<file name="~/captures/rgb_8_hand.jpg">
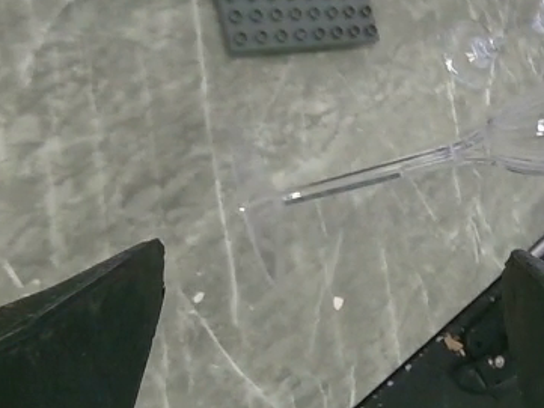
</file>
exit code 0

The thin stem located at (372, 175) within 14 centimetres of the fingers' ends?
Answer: No
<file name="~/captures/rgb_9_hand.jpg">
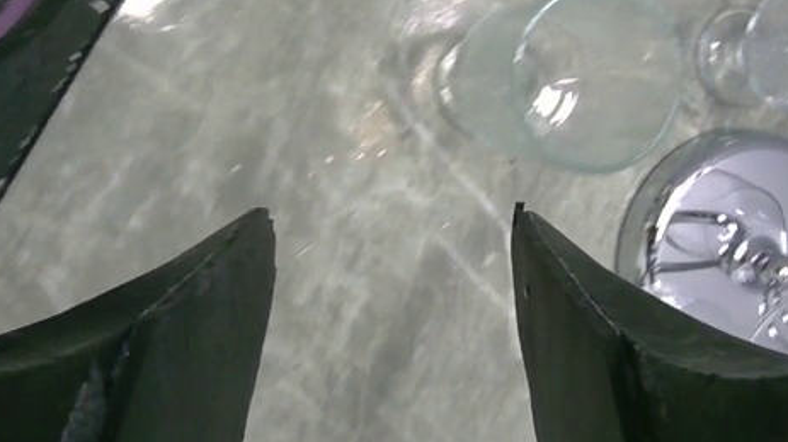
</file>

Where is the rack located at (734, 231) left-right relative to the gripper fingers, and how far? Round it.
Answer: 18 centimetres right
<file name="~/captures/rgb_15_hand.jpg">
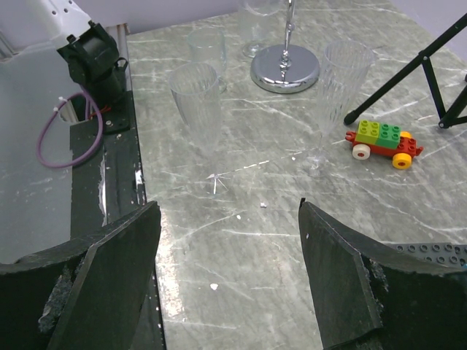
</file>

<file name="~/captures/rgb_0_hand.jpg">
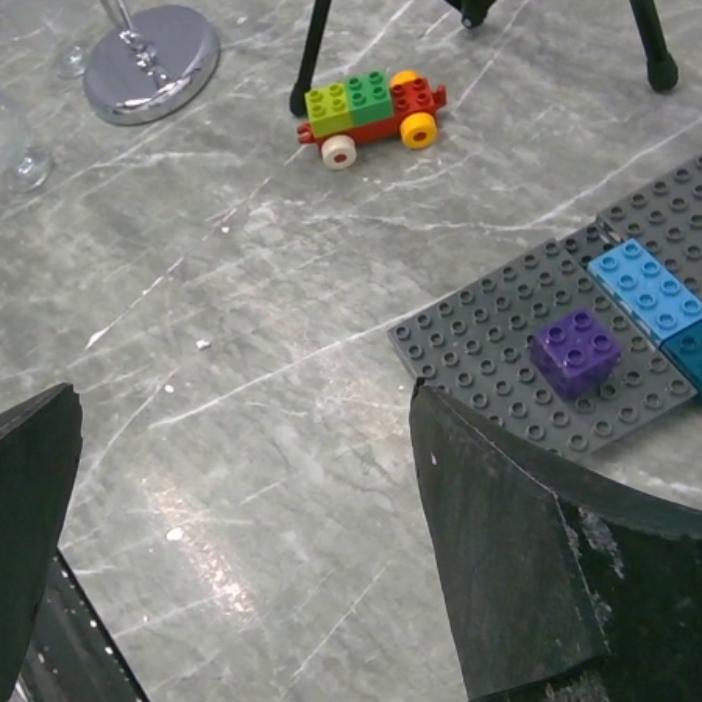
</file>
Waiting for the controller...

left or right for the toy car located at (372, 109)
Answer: Right
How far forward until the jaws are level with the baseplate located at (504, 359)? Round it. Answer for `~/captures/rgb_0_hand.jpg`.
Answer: ~15 centimetres
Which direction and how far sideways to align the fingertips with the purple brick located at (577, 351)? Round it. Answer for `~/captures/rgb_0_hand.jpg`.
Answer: 17 centimetres right
